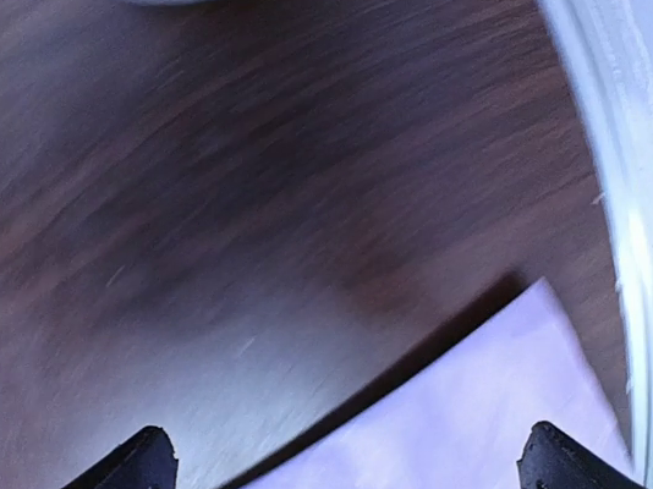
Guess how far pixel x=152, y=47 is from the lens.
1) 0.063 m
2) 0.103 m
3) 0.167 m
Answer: 2)
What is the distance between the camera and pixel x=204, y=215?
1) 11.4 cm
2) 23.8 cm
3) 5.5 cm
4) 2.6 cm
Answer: 1)
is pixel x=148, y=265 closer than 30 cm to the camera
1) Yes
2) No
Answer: 1)
